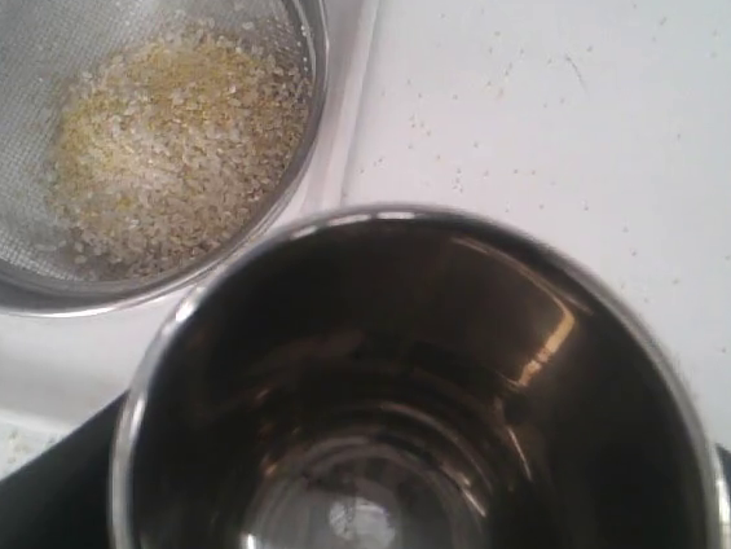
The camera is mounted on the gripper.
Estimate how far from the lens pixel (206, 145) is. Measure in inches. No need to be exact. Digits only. 12
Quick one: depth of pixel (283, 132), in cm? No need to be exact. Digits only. 29
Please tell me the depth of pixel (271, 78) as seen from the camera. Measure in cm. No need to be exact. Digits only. 30
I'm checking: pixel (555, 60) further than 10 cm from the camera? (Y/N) Y.
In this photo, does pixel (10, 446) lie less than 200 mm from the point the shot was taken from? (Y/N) N.
